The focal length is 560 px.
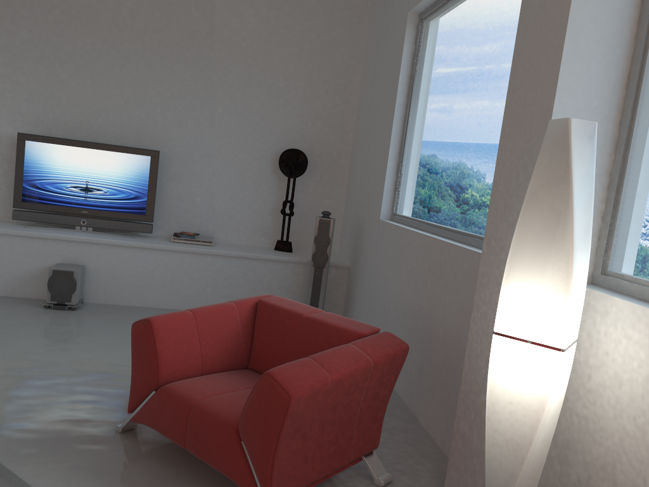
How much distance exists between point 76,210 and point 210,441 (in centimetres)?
403

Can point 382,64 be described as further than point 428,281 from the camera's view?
Yes

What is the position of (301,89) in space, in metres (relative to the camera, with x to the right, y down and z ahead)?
(-0.26, -1.71, 6.24)

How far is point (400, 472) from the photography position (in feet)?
9.85

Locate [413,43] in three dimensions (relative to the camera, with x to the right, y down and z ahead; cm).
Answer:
(77, -174, 488)

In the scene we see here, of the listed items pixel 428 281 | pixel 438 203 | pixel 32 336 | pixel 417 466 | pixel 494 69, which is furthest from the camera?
pixel 32 336

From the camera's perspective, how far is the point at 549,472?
231cm

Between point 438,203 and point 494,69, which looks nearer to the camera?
point 494,69

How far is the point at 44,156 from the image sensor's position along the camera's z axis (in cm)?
563

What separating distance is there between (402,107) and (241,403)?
3.19 meters

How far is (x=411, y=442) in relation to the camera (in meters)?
3.37

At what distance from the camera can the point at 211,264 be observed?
572 cm

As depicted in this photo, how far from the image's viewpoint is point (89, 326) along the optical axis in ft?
15.8

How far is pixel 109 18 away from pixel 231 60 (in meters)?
1.28

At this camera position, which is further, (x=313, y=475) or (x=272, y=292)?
(x=272, y=292)

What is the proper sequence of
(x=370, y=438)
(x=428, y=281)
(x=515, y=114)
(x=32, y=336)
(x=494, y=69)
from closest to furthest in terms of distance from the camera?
(x=515, y=114) → (x=370, y=438) → (x=494, y=69) → (x=428, y=281) → (x=32, y=336)

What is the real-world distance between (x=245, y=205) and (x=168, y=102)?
1.37 metres

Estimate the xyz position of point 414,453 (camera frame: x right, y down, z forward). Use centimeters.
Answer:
(52, 121, 324)

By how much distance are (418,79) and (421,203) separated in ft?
3.76

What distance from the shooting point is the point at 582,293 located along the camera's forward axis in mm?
1868

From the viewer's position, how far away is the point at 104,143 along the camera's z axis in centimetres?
572

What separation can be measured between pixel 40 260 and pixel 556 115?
16.1 feet

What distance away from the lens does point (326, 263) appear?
18.2 feet
